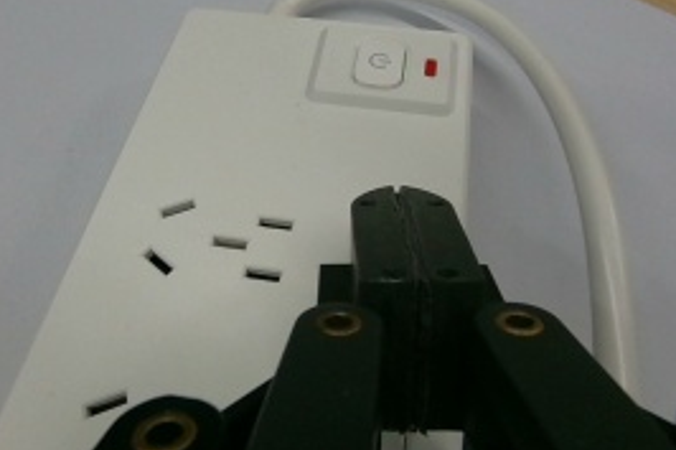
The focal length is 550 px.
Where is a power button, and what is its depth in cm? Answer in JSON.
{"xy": [382, 54], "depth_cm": 15.0}
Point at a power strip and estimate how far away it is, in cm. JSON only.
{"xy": [303, 113], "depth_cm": 14.3}
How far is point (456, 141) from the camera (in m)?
0.138
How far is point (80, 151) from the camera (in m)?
0.169
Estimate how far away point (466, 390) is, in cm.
7.6
